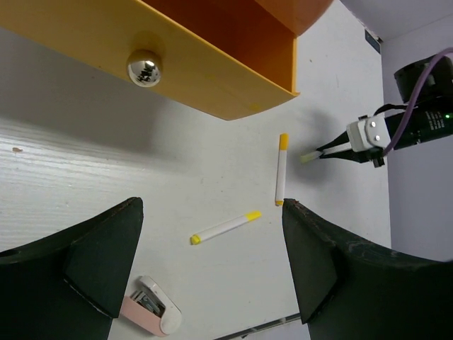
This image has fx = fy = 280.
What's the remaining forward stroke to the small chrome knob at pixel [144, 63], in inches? Approx. 3.1 inches.
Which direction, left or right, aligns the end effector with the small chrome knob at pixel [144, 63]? Left, as far as I can tell.
